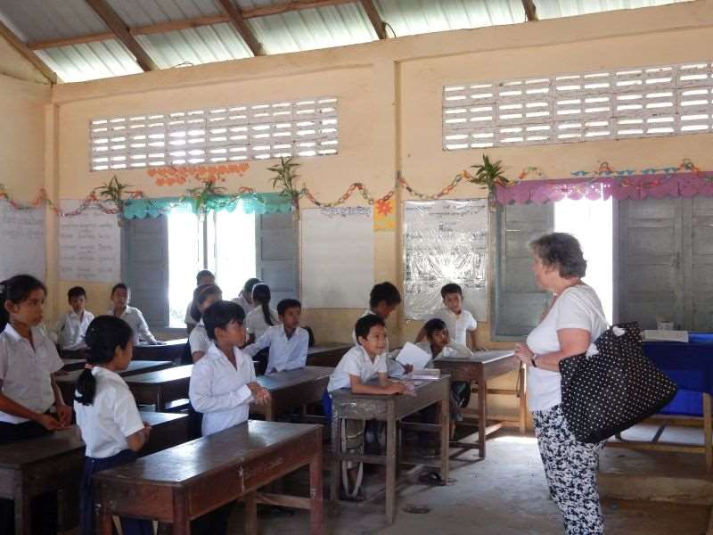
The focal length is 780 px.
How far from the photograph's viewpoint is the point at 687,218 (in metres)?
6.32

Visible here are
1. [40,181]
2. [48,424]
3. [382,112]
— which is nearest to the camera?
[48,424]

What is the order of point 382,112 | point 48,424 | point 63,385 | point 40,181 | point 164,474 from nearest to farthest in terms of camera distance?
point 164,474
point 48,424
point 63,385
point 382,112
point 40,181

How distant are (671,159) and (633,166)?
0.30 meters

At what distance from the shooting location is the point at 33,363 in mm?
3525

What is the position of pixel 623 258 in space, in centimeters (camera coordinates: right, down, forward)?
(221, -8, 646)

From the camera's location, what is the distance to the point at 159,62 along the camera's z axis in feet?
27.5

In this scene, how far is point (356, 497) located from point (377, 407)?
67 centimetres

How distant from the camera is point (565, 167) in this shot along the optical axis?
6.67 meters

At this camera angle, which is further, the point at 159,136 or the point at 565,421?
the point at 159,136

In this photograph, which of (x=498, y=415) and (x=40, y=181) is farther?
(x=40, y=181)

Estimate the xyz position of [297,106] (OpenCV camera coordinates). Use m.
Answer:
(-0.59, -1.60, 7.77)

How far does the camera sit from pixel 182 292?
8352 millimetres

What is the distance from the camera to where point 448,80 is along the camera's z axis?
7.08 meters

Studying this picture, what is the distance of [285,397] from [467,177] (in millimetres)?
3236

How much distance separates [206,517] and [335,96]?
199 inches

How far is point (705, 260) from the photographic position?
6.26 metres

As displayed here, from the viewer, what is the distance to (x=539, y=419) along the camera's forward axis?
2973 mm

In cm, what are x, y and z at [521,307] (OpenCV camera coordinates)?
(145, 35, 685)

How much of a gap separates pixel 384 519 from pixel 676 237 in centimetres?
359

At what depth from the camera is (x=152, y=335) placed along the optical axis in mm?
8094

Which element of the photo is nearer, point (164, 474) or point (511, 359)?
point (164, 474)

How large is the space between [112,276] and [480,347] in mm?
4229
